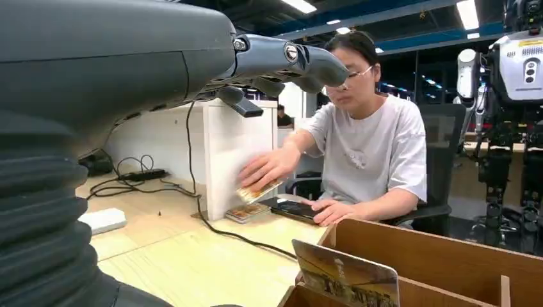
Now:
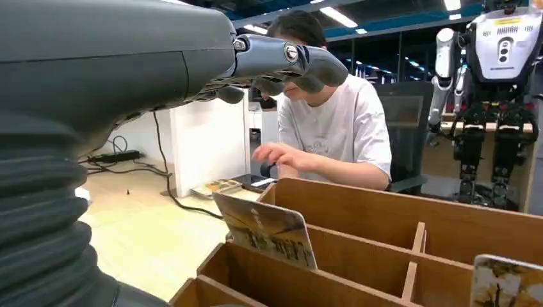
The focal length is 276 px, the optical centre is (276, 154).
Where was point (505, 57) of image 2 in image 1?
[532, 78]
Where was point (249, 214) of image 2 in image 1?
[331, 263]
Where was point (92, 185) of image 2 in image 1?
[124, 204]
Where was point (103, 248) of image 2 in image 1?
[143, 272]
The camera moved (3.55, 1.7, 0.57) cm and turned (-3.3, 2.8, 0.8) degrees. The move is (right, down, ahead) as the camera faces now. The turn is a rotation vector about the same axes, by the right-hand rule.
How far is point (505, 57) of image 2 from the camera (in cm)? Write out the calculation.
Match in image 1: (532, 78)
Lens distortion: small
Without the rotation = (532, 78) rotated by (3.3, -2.8, -0.8) degrees = (511, 61)
Disparity in x = 511 − 505 = 6 px, too small to triangulate
Depth by eye ≈ 139.0 cm
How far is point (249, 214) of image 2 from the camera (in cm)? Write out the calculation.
Match in image 1: (331, 263)
Lens distortion: small
Without the rotation = (331, 263) rotated by (3.3, -2.8, -0.8) degrees = (317, 244)
Disparity in x = 317 − 249 = 68 px
Pixels from centre = 317 − 276 = 41 px
Depth = (focal length × move right − pixels from centre × move ahead) ÷ disparity = (276 × 3.55 − 41 × 0.57) ÷ 68 = (979.8 − 23.37) ÷ 68 = 956.43 ÷ 68 = 14.1 cm
